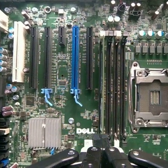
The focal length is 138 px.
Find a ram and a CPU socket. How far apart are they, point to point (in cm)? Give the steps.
Ram: pixel (102, 84), depth ≈ 19.9 cm
CPU socket: pixel (155, 96), depth ≈ 20.1 cm
Offset in the image plane ≈ 8.0 cm
Depth offset = 20.1 - 19.9 = 0.2 cm
Total distance = sqrt(offset in the image plane^2 + depth offset^2) = sqrt(8.0^2 + 0.2^2) = 8.0 cm
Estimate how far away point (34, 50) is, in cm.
19.6
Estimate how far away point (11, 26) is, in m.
0.208
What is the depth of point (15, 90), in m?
0.197
